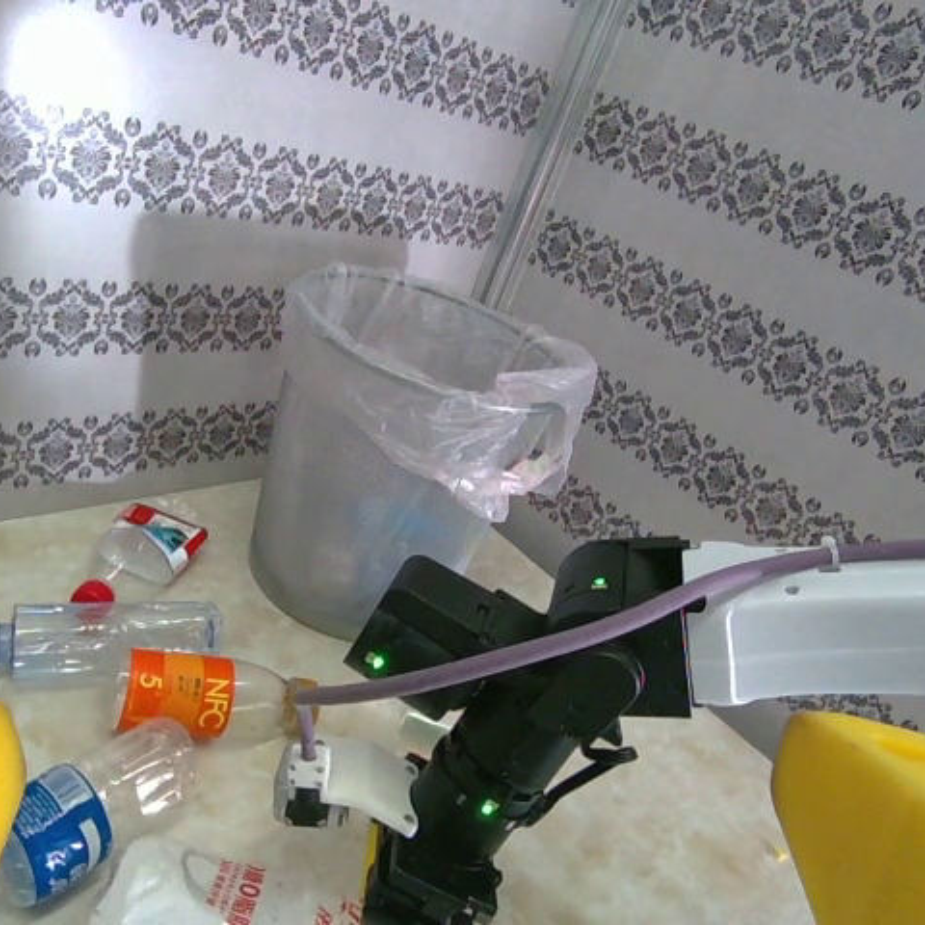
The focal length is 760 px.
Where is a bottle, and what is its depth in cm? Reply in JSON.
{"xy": [93, 804], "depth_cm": 43.8}
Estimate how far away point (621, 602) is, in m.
0.328
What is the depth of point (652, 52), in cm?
79.3
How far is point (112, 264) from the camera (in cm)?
63.7
